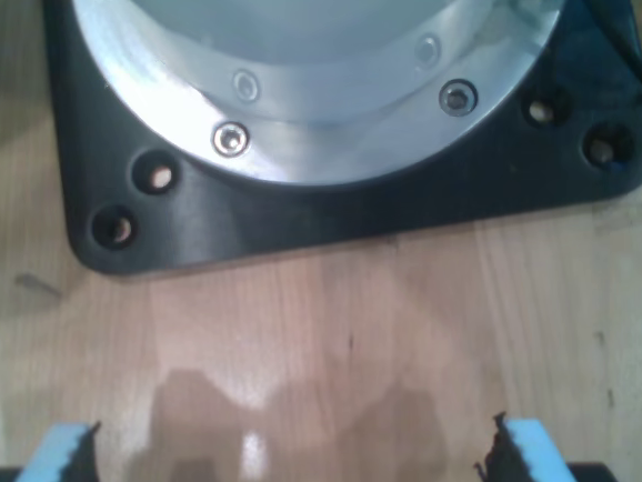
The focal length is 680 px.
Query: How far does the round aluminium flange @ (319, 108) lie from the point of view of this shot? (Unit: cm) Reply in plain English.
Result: Its depth is about 12 cm.
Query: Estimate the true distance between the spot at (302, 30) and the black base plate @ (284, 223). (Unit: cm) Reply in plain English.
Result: I'd say 8 cm.
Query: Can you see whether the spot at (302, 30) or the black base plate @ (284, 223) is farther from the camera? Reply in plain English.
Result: The black base plate @ (284, 223) is further.
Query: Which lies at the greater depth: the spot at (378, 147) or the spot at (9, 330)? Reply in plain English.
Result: It would be the spot at (9, 330).
